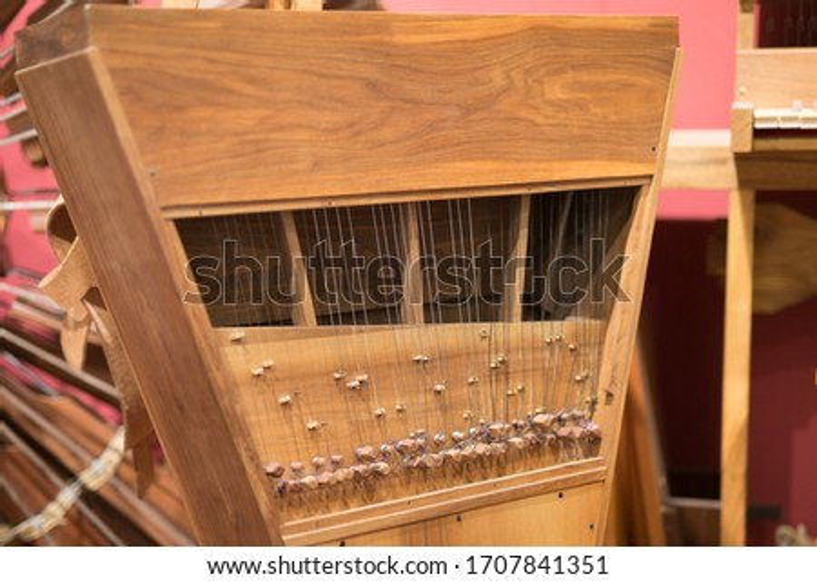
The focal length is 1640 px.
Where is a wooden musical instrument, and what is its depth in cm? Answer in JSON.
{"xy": [367, 258], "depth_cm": 172.7}
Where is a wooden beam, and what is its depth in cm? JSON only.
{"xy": [736, 369], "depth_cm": 216.8}
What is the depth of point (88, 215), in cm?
157.8
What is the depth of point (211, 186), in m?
1.558
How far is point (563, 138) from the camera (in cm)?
175.3
